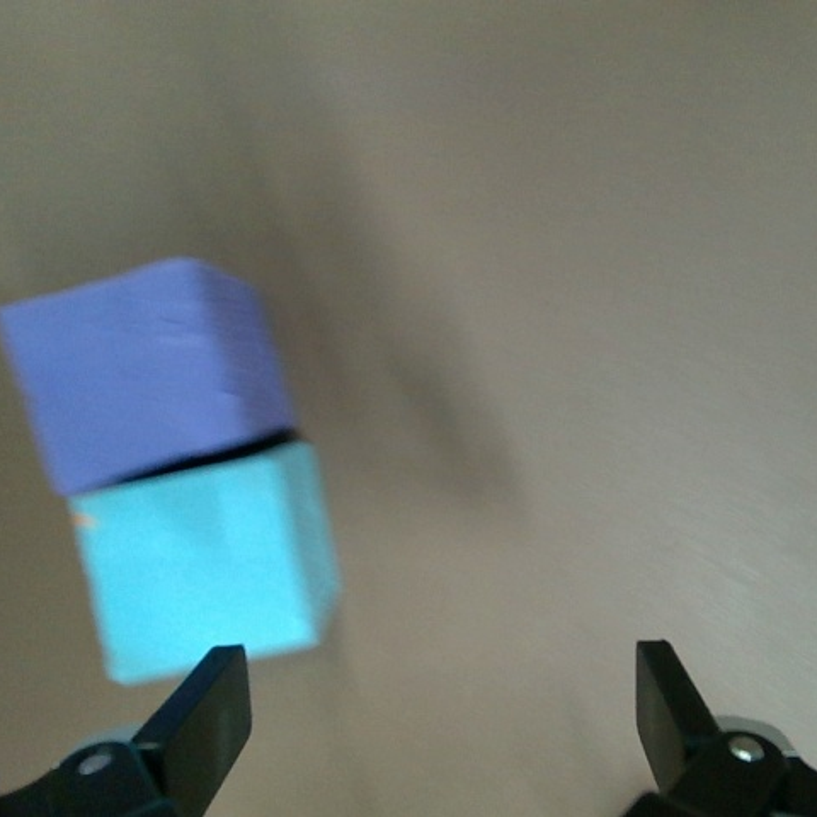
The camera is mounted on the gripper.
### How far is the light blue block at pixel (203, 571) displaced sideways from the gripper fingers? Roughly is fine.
left: 8 cm

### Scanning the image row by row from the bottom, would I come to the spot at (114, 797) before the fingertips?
yes

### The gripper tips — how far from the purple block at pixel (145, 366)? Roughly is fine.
12 cm

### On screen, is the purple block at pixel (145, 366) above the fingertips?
yes

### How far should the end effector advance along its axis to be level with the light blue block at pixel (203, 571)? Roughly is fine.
4 cm

